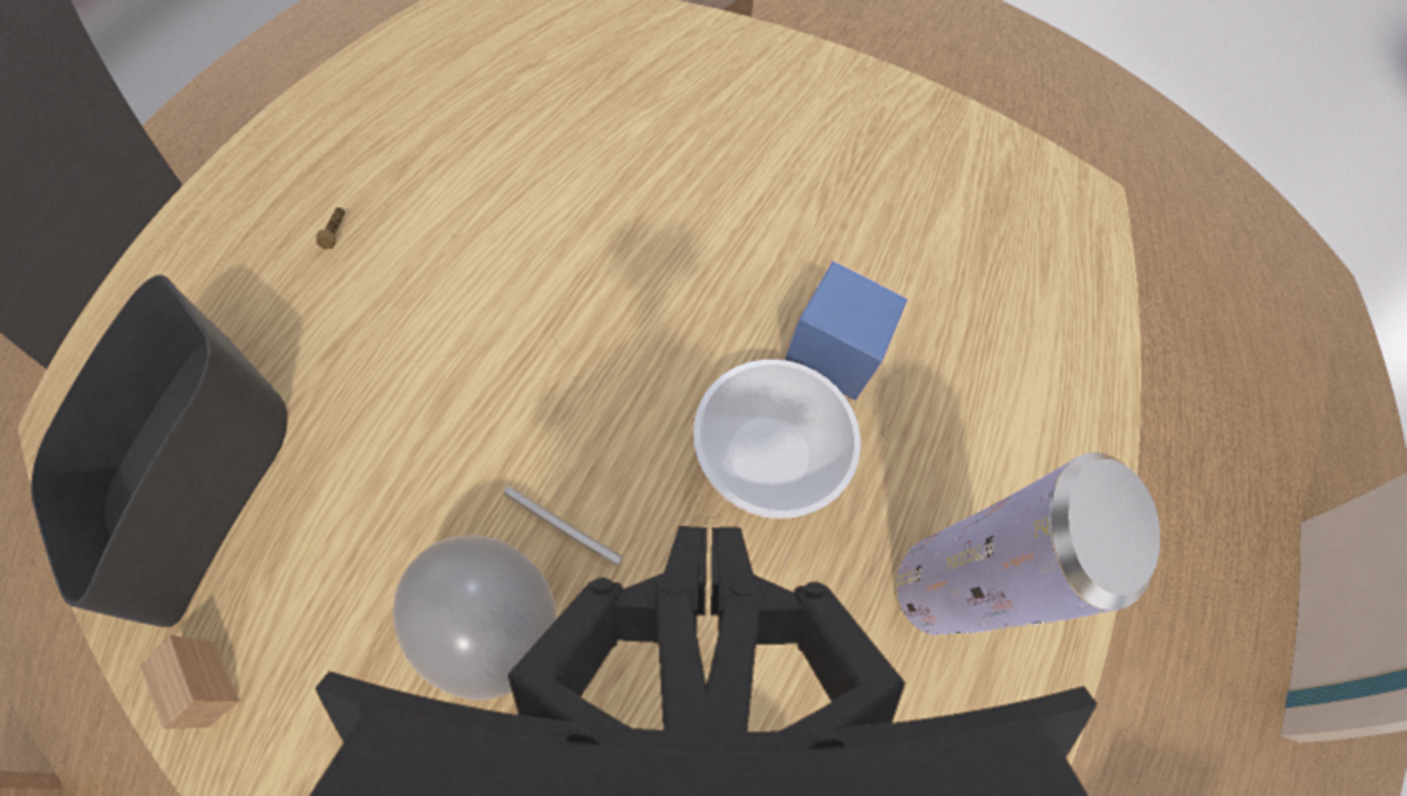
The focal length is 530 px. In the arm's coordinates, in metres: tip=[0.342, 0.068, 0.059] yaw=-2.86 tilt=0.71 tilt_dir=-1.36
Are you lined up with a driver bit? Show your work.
Driver bit: at (563, 526)
Going straight down, the gripper lands at: (693, 586)
Offset right in the image ≈ -0.065 m
Offset up in the image ≈ 0.025 m
Image right, in the arm's axes = (cos(yaw), sin(yaw)) = (cos(-2.86), sin(-2.86)) = (-0.961, -0.278)
Image up, in the arm's axes = (-sin(yaw), cos(yaw)) = (0.278, -0.961)
Move = offset right · image right + offset up · image up = -0.065 · (-0.961, -0.278) + 0.025 · (0.278, -0.961) = (0.069, -0.006) m
Goal = tip + move = (0.342, 0.068) + (0.069, -0.006) = (0.411, 0.062) m
Length of the move = √(0.069² + (-0.006)²) = 0.069 m
Lined up (within 0.02 m)? 0.069 ≥ 0.02, so no
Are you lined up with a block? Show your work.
Block: at (847, 329)
Going straight down, the gripper lands at: (693, 586)
Offset right in the image ≈ 0.071 m
Offset up in the image ≈ 0.120 m
Image right, in the arm's axes = (cos(yaw), sin(yaw)) = (cos(-2.86), sin(-2.86)) = (-0.961, -0.278)
Image up, in the arm's axes = (-sin(yaw), cos(yaw)) = (0.278, -0.961)
Move = offset right · image right + offset up · image up = 0.071 · (-0.961, -0.278) + 0.120 · (0.278, -0.961) = (-0.035, -0.135) m
Goal = tip + move = (0.342, 0.068) + (-0.035, -0.135) = (0.307, -0.067) m
Length of the move = √((-0.035)² + (-0.135)²) = 0.139 m
Lined up (within 0.02 m)? 0.139 ≥ 0.02, so no
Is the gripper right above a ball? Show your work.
Ball: at (470, 614)
Going straight down, the gripper lands at: (693, 586)
Offset right in the image ≈ -0.082 m
Offset up in the image ≈ -0.025 m
Image right, in the arm's axes = (cos(yaw), sin(yaw)) = (cos(-2.86), sin(-2.86)) = (-0.961, -0.278)
Image up, in the arm's axes = (-sin(yaw), cos(yaw)) = (0.278, -0.961)
Move = offset right · image right + offset up · image up = -0.082 · (-0.961, -0.278) + (-0.025) · (0.278, -0.961) = (0.072, 0.047) m
Goal = tip + move = (0.342, 0.068) + (0.072, 0.047) = (0.414, 0.115) m
Length of the move = √(0.072² + 0.047²) = 0.086 m
Lined up (within 0.02 m)? 0.086 ≥ 0.02, so no
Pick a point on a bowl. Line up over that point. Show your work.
Bowl: at (777, 438)
Going straight down, the gripper lands at: (693, 586)
Offset right in the image ≈ 0.042 m
Offset up in the image ≈ 0.076 m
Image right, in the arm's axes = (cos(yaw), sin(yaw)) = (cos(-2.86), sin(-2.86)) = (-0.961, -0.278)
Image up, in the arm's axes = (-sin(yaw), cos(yaw)) = (0.278, -0.961)
Move = offset right · image right + offset up · image up = 0.042 · (-0.961, -0.278) + 0.076 · (0.278, -0.961) = (-0.019, -0.085) m
Goal = tip + move = (0.342, 0.068) + (-0.019, -0.085) = (0.323, -0.017) m
Length of the move = √((-0.019)² + (-0.085)²) = 0.087 m
Lined up before the move (within 0.02 m)? 0.087 ≥ 0.02, so no
